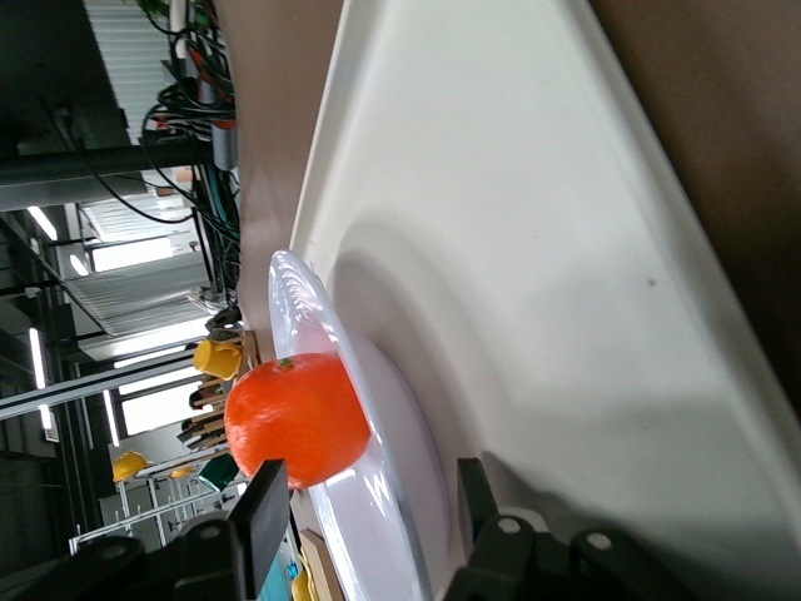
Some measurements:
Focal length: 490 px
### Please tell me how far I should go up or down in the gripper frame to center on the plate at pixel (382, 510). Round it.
0.06 meters down

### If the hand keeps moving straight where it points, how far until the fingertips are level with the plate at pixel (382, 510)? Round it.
roughly 0.08 meters

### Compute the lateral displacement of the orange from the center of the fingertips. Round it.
0.04 meters left

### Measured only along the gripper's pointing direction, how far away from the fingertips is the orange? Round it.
roughly 0.05 meters

